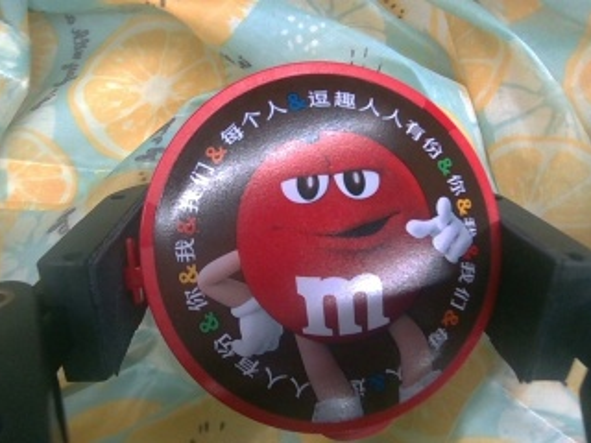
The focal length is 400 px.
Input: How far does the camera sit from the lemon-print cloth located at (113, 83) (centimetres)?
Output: 12.3 cm
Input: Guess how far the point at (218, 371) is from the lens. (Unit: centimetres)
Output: 6.0 cm
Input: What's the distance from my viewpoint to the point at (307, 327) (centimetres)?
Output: 6.1 cm
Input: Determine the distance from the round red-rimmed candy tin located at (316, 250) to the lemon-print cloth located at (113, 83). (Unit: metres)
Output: 0.099 m
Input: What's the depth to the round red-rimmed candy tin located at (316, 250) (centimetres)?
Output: 6.2 cm
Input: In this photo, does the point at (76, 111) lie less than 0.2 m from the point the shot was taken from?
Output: Yes
